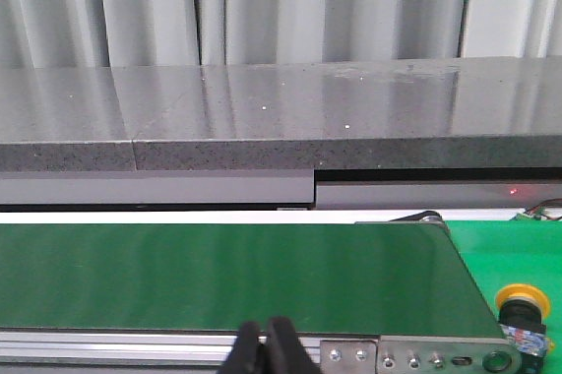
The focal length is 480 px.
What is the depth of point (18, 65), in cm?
121.4
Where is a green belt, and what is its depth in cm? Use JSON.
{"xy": [206, 277], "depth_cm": 35.8}
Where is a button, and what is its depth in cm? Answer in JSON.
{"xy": [522, 326], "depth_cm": 35.2}
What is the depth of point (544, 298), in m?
0.378
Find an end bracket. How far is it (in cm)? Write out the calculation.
Position in the image: (421, 361)
Opposite edges: (376, 356), (522, 359)
Span in the image = √((522 − 376)² + (359 − 356)²) = 146 px
Physical span ≈ 8.3 cm
Depth = focal length × physical span ÷ span in the image = 480 × 8.3 ÷ 146 = 27.3 cm
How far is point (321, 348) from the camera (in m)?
0.295
